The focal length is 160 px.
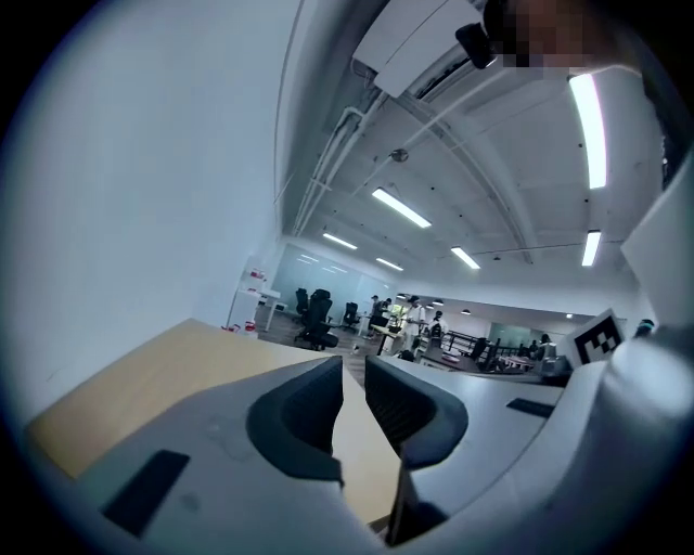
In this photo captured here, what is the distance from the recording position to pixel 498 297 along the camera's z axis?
3215 millimetres

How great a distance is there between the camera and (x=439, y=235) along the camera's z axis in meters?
3.814

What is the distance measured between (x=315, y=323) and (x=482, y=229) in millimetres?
3730

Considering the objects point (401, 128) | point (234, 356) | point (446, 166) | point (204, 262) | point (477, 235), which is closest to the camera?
point (234, 356)

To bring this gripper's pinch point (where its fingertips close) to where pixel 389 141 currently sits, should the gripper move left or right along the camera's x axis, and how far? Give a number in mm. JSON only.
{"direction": "right", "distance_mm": 579}

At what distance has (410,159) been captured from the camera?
2077 millimetres

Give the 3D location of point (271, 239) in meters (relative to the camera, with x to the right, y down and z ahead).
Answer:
(-1.476, -0.720, 2.964)

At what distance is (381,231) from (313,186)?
2.942 metres

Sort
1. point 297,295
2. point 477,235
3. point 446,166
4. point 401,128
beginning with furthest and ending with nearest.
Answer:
point 297,295 → point 477,235 → point 446,166 → point 401,128

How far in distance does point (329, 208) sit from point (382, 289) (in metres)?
2.865

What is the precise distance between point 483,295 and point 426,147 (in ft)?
12.370

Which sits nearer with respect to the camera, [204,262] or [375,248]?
[204,262]

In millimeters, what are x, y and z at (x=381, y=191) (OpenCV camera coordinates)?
(449, -1144, 2036)

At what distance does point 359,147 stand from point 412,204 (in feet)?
5.212

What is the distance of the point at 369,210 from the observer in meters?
3.919

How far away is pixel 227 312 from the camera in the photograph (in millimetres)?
1556

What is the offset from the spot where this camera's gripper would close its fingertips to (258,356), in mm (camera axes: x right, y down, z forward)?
(-445, 341, 588)

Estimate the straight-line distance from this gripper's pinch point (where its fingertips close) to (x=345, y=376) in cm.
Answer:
85.9

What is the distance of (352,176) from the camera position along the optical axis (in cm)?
288.3

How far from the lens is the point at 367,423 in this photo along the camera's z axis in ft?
1.531

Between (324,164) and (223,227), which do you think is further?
(324,164)

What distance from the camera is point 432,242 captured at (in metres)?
4.287

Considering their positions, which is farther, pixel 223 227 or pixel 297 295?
pixel 297 295

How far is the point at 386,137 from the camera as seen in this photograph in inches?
71.54

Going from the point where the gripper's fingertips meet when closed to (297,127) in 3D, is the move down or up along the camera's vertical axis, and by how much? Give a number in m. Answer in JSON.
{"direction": "up", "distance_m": 1.447}

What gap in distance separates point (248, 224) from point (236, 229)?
0.902ft

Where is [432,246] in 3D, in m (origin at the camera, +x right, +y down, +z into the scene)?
(2.508, -0.877, 4.511)
